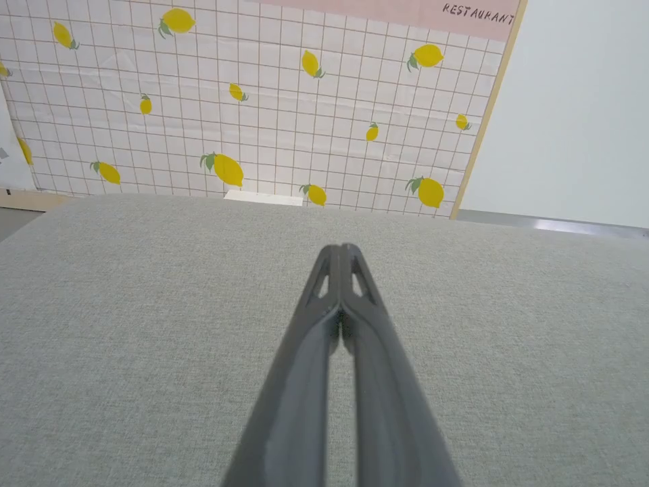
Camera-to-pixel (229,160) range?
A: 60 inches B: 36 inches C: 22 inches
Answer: B
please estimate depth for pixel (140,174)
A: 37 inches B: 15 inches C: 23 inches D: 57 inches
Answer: A
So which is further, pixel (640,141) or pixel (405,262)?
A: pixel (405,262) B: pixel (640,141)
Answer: B
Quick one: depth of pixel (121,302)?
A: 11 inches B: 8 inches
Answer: A
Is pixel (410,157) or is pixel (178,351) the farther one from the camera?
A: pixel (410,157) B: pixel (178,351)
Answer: A
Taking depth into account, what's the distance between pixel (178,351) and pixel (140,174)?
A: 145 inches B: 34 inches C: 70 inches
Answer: B
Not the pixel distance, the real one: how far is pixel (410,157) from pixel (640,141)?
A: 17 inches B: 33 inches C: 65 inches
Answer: B
